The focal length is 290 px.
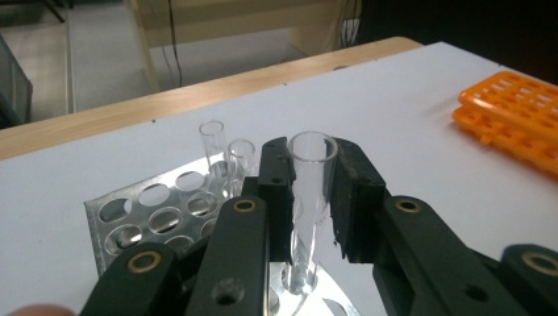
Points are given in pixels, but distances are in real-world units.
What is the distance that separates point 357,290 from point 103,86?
2012mm

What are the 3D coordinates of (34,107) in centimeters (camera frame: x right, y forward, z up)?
(-135.2, 157.0, 28.2)

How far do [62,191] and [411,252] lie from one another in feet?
1.049

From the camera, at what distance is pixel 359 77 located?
473 millimetres

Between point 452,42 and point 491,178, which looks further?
point 452,42

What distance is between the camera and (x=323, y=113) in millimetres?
390

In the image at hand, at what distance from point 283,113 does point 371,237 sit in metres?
0.315

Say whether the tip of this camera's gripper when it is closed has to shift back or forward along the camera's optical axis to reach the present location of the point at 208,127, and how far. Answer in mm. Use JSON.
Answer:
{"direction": "forward", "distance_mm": 67}

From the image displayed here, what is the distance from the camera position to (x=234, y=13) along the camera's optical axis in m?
1.479

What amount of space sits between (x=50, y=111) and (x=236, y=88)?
160.3 centimetres

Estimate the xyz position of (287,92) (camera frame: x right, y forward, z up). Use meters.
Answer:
(0.013, 0.428, 0.098)

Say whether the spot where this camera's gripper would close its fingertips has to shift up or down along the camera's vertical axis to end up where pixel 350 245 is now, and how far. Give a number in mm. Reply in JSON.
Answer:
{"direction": "down", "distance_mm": 24}

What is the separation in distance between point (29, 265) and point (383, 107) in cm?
41.9

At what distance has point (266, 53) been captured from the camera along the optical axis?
6.992 feet

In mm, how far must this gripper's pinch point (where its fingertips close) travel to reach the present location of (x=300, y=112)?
286

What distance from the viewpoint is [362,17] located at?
4.600 feet

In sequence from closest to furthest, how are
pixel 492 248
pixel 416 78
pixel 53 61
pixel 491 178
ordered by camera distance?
1. pixel 492 248
2. pixel 491 178
3. pixel 416 78
4. pixel 53 61

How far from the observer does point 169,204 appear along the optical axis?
177mm

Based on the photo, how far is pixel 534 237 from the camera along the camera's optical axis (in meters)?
0.256

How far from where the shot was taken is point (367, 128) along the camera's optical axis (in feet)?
1.206

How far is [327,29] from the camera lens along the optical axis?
1.823m

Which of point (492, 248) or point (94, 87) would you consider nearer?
point (492, 248)

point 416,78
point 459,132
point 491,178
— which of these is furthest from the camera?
point 416,78

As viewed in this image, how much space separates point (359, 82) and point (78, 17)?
3.302 meters

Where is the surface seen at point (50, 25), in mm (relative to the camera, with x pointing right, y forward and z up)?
(-2045, 2541, 1188)

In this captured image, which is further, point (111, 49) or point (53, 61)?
point (111, 49)

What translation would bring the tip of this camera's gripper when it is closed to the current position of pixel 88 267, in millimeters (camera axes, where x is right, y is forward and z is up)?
(-157, 108, -83)
